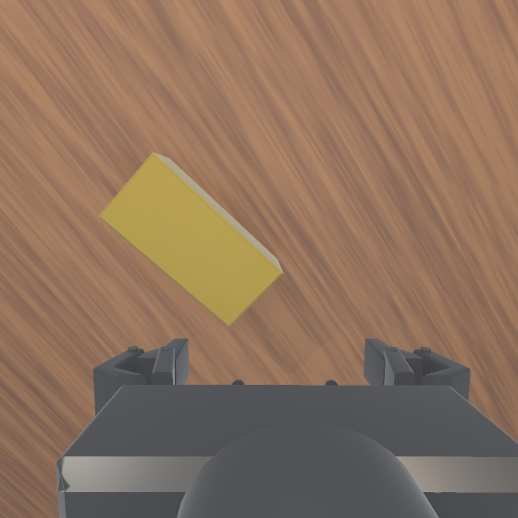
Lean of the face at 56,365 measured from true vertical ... 90 degrees
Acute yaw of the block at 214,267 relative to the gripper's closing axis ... 43 degrees
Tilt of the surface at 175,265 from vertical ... 90 degrees
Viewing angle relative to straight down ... 13 degrees
